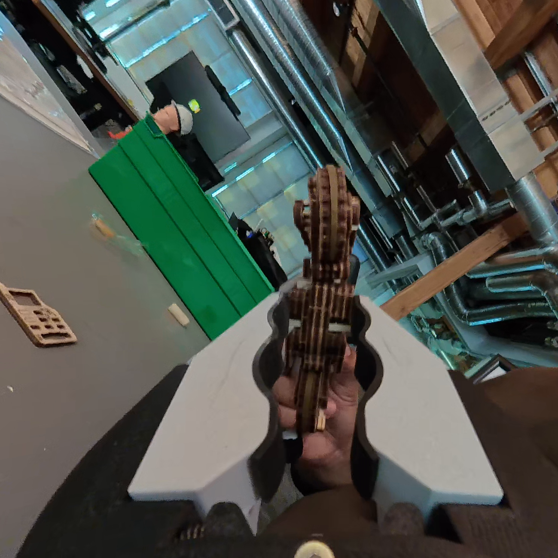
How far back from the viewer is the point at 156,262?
1.525 ft

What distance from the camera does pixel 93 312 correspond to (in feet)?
0.82

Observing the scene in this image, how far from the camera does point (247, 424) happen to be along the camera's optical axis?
0.07 metres

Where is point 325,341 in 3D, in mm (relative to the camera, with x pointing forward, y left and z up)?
(136, -19, -26)

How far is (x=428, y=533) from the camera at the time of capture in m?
0.06

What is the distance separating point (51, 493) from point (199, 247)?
34.7 cm

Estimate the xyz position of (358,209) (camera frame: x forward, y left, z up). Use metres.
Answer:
(0.135, -0.031, 0.025)

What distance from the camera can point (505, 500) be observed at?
5.3 centimetres

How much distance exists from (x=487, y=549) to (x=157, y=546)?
0.05 m

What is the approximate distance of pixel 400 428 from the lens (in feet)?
0.23

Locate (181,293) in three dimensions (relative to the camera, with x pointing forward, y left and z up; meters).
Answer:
(0.459, 0.121, -0.023)

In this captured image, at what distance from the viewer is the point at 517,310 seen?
9.582 ft

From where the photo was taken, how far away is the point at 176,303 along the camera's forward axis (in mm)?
434

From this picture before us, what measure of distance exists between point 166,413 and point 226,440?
0.056 ft

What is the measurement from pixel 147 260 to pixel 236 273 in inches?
4.13

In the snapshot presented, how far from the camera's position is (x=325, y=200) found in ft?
0.44
